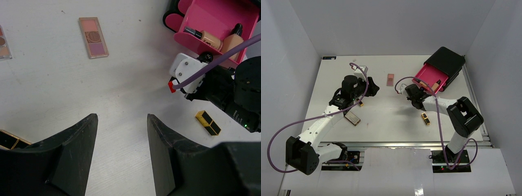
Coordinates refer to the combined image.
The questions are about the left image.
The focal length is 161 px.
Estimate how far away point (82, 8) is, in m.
0.399
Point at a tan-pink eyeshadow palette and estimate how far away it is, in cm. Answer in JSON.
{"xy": [93, 37], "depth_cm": 38.5}
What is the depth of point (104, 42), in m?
0.392
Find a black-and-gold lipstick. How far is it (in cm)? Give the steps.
Position in the image: (208, 122)
Edges: (198, 111), (218, 135)
Apparent span = sqrt((218 - 198)**2 + (135 - 111)**2) = 31 px
Actual span ~ 8.1 cm
Depth = focal length * actual span / apparent span = 161 * 8.1 / 31 = 42.1 cm
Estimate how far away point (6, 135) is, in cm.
27.6
